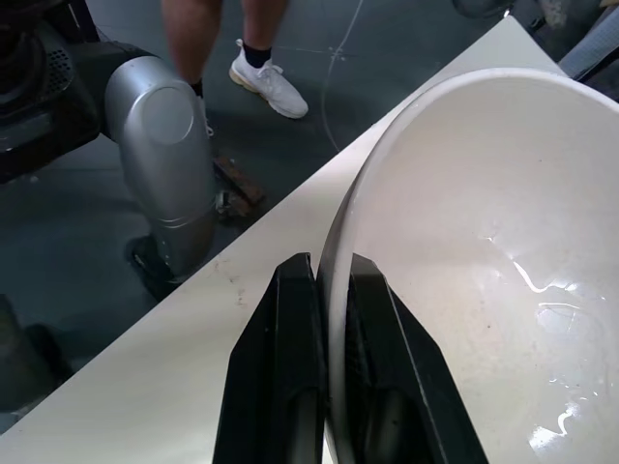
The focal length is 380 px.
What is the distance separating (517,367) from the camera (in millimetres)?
137

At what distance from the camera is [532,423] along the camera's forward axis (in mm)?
131

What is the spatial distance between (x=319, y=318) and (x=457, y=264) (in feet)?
0.290

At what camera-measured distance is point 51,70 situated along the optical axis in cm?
31.6

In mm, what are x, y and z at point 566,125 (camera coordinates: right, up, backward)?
(81, 33, -117)

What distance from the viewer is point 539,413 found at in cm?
13.3

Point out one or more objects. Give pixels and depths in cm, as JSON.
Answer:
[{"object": "bowl", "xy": [541, 299], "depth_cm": 14.4}]

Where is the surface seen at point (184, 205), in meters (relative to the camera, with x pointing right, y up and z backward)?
(-0.144, 0.031, -0.459)

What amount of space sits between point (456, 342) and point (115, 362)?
0.165 meters

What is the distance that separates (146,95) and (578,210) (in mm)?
352

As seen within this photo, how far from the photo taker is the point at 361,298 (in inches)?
2.76

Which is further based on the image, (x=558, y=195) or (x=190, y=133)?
(x=190, y=133)

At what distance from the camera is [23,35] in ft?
0.966

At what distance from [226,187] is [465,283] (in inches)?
36.51

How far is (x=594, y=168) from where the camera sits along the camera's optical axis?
129 mm

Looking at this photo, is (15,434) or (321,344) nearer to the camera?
(321,344)

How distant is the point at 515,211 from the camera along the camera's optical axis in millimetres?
141

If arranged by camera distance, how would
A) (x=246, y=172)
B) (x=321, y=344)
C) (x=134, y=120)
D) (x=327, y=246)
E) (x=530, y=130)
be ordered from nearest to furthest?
1. (x=321, y=344)
2. (x=327, y=246)
3. (x=530, y=130)
4. (x=134, y=120)
5. (x=246, y=172)
